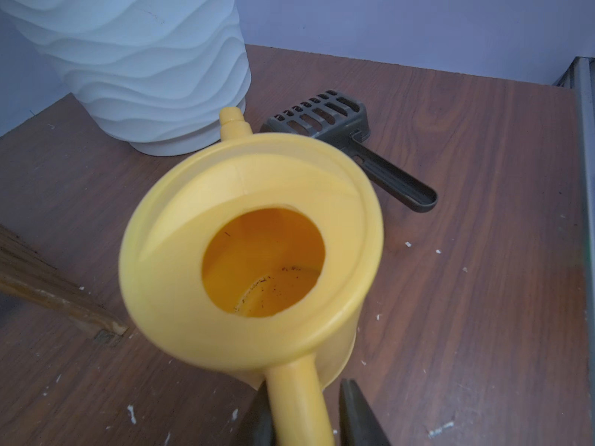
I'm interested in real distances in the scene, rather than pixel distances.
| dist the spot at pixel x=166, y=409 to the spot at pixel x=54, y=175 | 32.8cm |
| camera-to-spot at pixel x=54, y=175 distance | 33.6cm |
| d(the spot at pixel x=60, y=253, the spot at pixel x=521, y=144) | 49.8cm |
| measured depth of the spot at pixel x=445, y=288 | 19.4cm |
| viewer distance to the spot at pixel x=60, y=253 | 26.2cm |
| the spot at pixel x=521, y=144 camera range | 26.7cm |
